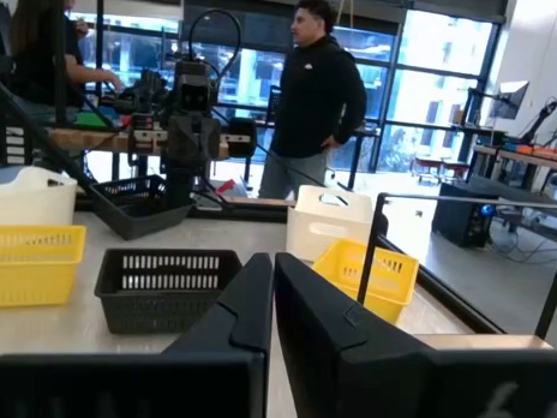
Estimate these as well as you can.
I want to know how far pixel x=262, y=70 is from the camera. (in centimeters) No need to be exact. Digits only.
350

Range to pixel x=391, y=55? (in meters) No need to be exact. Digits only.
3.51

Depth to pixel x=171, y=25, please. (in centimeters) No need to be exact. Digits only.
324

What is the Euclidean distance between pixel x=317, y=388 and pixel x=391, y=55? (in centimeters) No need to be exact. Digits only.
384

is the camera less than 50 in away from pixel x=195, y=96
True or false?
true

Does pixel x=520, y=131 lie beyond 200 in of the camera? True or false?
false

